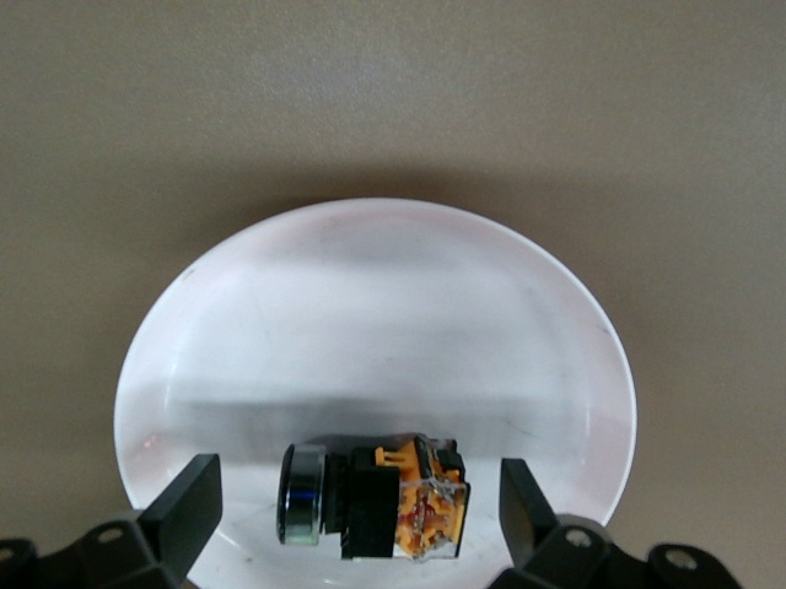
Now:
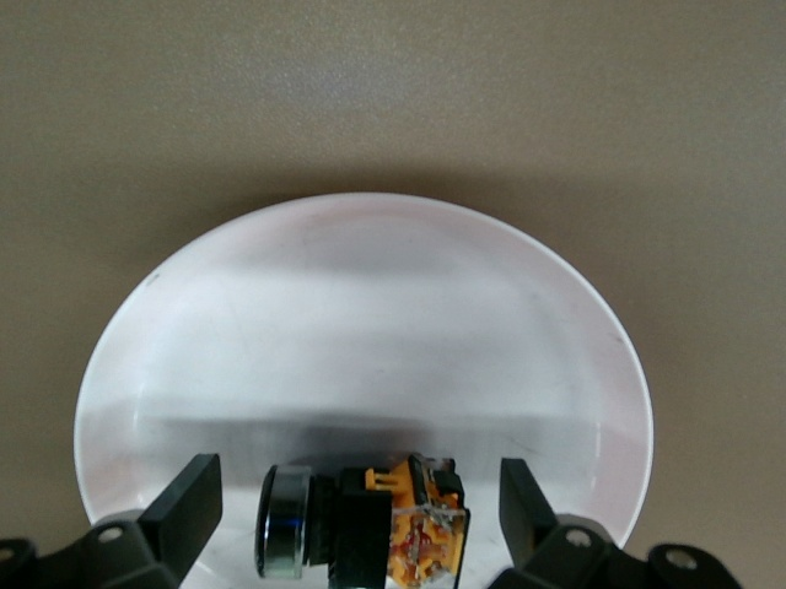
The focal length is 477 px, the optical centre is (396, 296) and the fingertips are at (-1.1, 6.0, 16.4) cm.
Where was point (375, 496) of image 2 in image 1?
[384, 471]
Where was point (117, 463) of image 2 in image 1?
[149, 441]
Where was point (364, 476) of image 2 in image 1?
[374, 454]
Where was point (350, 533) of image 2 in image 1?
[362, 504]
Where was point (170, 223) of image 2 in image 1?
[200, 224]
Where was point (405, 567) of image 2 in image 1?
[411, 536]
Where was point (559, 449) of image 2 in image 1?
[551, 430]
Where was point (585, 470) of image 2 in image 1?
[575, 450]
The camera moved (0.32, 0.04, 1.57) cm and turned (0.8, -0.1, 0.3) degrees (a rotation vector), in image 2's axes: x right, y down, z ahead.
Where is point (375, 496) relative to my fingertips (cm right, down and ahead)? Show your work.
Match in image 1: (384, 471)
Lens distortion: small
With the camera's turn undone = (384, 471) rotated by (-0.8, 0.1, -0.3) degrees = (386, 479)
Disparity in y = 479 − 496 = -17 px
Pixels from centre = 479 − 296 = 183 px
Depth = (focal length × move down − pixels from centre × move ahead) ÷ disparity = (477 × 0.04 − 183 × 1.57) ÷ (-17) = (19.08 − 287.31) ÷ (-17) = -268.23 ÷ (-17) = 15.8 cm
Right of the camera = (x − centre x) × depth ÷ focal length = (375 − 396) × 15.8 ÷ 477 = -0.7 cm
Down from the camera = (y − centre y) × depth ÷ focal length = (496 − 296) × 15.8 ÷ 477 = 6.6 cm
Offset = (right, down, depth) − fingertips = (-0.7, 6.6, 15.8) − (-1.1, 6.0, 16.4) = (0.4, 0.6, -0.6) cm
If I closed now, would that point be between the fingertips? yes
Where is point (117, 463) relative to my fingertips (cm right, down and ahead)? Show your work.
Match in image 1: (149, 441)
Lens distortion: small
With the camera's turn undone = (149, 441) rotated by (-0.8, 0.1, -0.3) degrees = (150, 449)
Disparity in x = 150 − 117 = 33 px
Pixels from centre = 150 − 396 = -246 px
Depth = (focal length × move right − pixels from centre × move ahead) ÷ disparity = (477 × 0.32 − (-246) × 1.57) ÷ 33 = (152.64 − (-386.22)) ÷ 33 = 538.86 ÷ 33 = 16.3 cm
Right of the camera = (x − centre x) × depth ÷ focal length = (117 − 396) × 16.3 ÷ 477 = -9.5 cm
Down from the camera = (y − centre y) × depth ÷ focal length = (463 − 296) × 16.3 ÷ 477 = 5.7 cm
Offset = (right, down, depth) − fingertips = (-9.5, 5.7, 16.3) − (-1.1, 6.0, 16.4) = (-8.4, -0.3, -0.1) cm
If I closed now, would that point be between the fingertips? no
